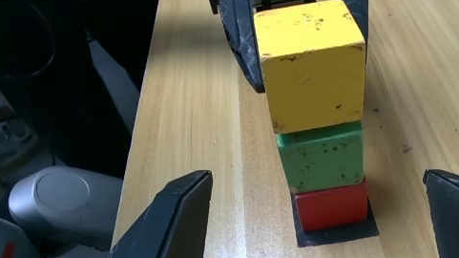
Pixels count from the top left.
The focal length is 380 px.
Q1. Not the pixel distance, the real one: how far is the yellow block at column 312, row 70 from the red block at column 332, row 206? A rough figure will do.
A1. about 9 centimeters

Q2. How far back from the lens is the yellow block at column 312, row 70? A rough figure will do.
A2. about 15 centimeters

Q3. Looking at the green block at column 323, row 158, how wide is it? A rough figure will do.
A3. about 4 centimeters

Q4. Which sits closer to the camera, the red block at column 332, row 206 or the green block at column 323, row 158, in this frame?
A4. the green block

